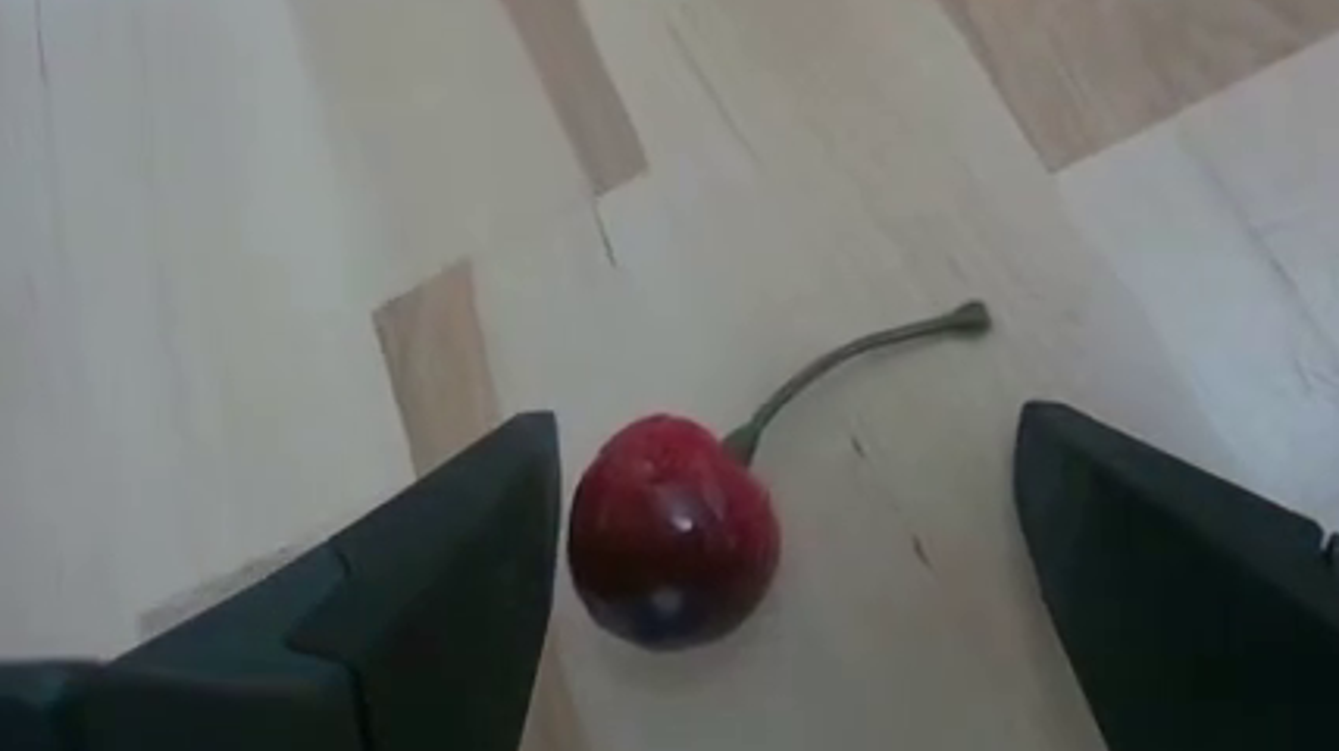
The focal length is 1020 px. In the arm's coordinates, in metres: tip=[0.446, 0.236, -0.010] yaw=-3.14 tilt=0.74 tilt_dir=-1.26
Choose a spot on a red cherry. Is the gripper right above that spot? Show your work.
Red cherry: pixel (671, 530)
Spot straight below the gripper: (800, 451)
Error right in the picture: about -0.010 m
Error up in the picture: about -0.010 m
Picture right, in the arm's axes = (cos(yaw), sin(yaw)) = (cos(-3.14), sin(-3.14)) = (-1.000, -0.002)
Picture up, in the arm's axes = (-sin(yaw), cos(yaw)) = (0.002, -1.000)
Move = error right * picture right + error up * picture up = -0.010 * (-1.000, -0.002) + (-0.010) * (0.002, -1.000) = (0.010, 0.010) m
New position = tip + move = (0.446, 0.236) + (0.010, 0.010) = (0.456, 0.246) m
Length of the move = sqrt(0.010^2 + 0.010^2) = 0.014 m
Lined up (within 0.02 m)? 0.014 < 0.02, so yes
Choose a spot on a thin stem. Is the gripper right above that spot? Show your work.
Thin stem: pixel (861, 345)
Spot straight below the gripper: (800, 451)
Error right in the picture: about 0.007 m
Error up in the picture: about 0.012 m
Picture right, in the arm's axes = (cos(yaw), sin(yaw)) = (cos(-3.14), sin(-3.14)) = (-1.000, -0.002)
Picture up, in the arm's axes = (-sin(yaw), cos(yaw)) = (0.002, -1.000)
Move = error right * picture right + error up * picture up = 0.007 * (-1.000, -0.002) + 0.012 * (0.002, -1.000) = (-0.007, -0.012) m
New position = tip + move = (0.446, 0.236) + (-0.007, -0.012) = (0.439, 0.224) m
Length of the move = sqrt((-0.007)^2 + (-0.012)^2) = 0.014 m
Lined up (within 0.02 m)? 0.014 < 0.02, so yes
